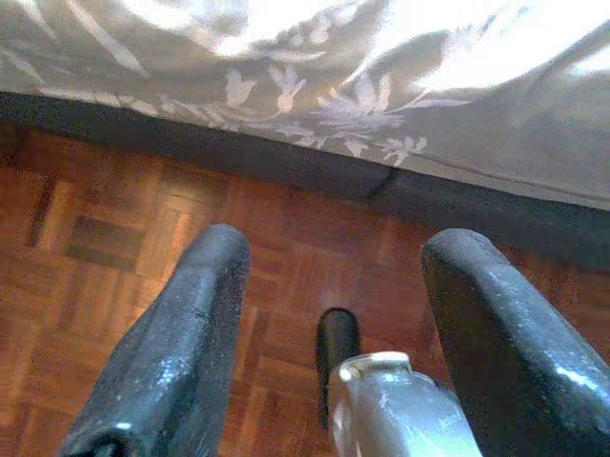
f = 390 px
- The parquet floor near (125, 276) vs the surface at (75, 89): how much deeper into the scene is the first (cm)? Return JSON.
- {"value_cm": 28.9}
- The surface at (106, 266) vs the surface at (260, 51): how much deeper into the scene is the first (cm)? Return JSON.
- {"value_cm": 39.6}
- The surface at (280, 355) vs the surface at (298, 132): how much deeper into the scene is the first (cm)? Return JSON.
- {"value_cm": 29.1}
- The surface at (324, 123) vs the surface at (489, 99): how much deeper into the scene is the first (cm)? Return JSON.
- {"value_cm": 6.5}
